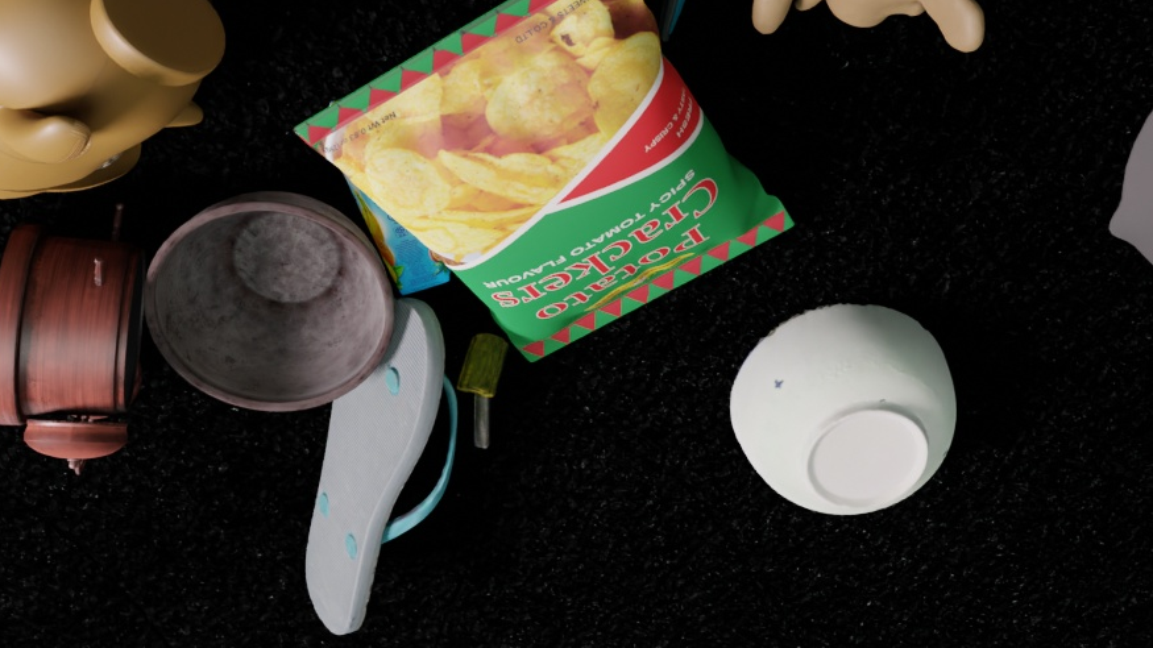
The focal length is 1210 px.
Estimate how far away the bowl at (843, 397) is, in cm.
80.9
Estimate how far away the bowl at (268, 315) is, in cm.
73.8
